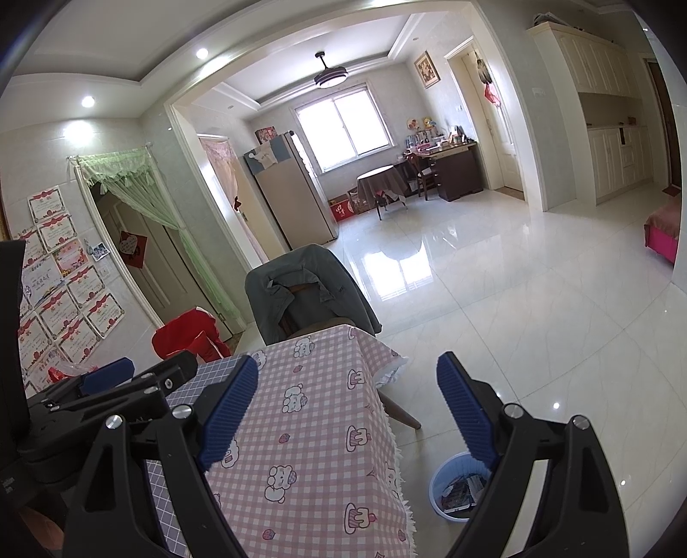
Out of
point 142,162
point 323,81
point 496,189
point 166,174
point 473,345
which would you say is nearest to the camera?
point 473,345

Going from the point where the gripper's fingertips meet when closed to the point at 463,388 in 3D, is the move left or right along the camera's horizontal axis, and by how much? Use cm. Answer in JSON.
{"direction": "right", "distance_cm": 4.7}

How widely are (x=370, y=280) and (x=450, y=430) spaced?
1.64m

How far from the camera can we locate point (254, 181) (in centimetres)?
350.6

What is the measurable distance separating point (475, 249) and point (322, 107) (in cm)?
386.5

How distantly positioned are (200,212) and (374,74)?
4104 mm

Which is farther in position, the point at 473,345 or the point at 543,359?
the point at 473,345

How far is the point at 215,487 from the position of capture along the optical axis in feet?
1.25

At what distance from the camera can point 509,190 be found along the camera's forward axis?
3019 mm

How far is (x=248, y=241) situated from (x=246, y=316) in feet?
2.57

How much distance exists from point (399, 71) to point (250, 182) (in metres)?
3.53

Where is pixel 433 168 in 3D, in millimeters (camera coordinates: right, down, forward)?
(1276, -1747, 3449)

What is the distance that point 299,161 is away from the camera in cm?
338.1

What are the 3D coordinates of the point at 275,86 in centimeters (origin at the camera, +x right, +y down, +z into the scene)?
(-113.4, -326.1, 324.3)

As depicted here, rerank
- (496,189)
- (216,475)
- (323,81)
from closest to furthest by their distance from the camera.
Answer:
(216,475), (323,81), (496,189)

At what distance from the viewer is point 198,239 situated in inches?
87.29

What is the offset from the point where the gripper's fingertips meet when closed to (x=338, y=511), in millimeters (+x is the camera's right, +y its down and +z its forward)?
(-13, 306, 166)

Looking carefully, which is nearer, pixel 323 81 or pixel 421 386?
pixel 421 386

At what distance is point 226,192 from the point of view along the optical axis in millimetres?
2425

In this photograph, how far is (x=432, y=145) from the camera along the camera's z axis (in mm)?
3797

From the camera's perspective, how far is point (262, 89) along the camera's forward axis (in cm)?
314.8

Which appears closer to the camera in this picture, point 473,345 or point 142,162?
point 473,345

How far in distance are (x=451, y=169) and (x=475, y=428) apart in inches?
153.49

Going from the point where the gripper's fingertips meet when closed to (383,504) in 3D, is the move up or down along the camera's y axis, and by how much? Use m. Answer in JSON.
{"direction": "down", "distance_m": 0.302}

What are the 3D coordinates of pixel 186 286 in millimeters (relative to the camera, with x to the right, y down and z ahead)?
(-1566, -7, 2269)

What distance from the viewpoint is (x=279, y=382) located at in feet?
2.02

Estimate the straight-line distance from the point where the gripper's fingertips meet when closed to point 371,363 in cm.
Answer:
65.5
